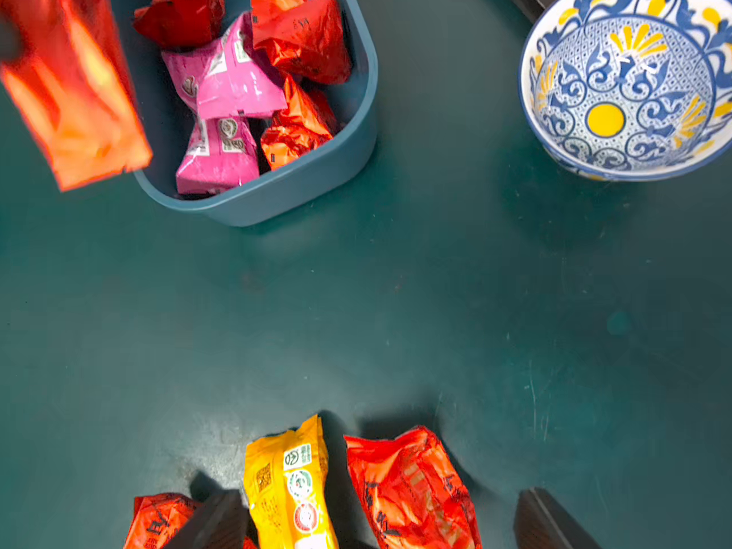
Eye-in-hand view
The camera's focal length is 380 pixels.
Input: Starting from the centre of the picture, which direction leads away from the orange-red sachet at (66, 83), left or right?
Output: Right.
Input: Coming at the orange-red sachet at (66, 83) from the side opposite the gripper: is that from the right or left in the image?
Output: Left.
